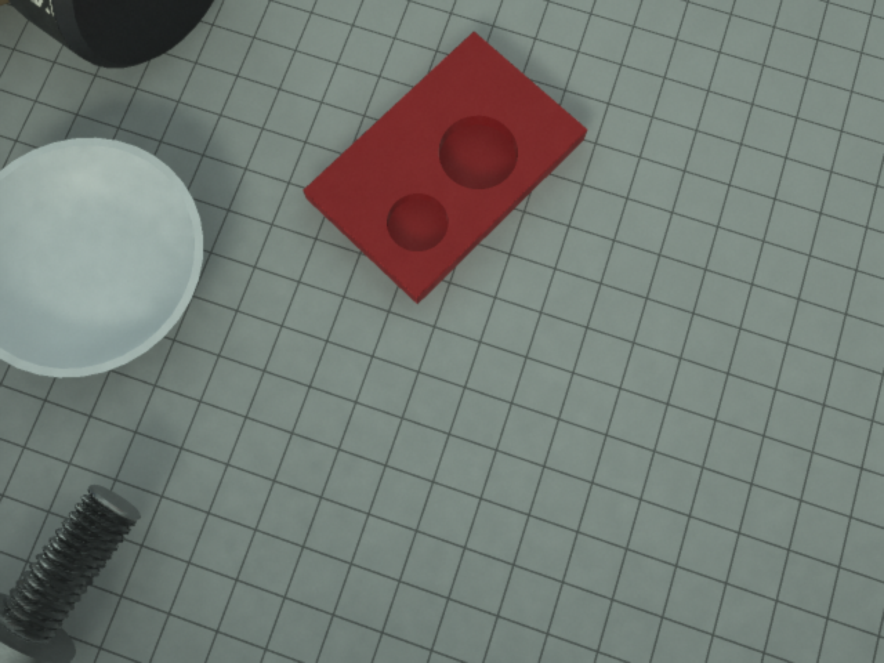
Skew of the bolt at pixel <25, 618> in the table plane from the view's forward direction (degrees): 35 deg
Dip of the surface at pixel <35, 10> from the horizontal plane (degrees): 78 deg
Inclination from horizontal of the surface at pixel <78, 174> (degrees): 47 deg
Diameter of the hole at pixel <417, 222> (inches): 0.9 inches
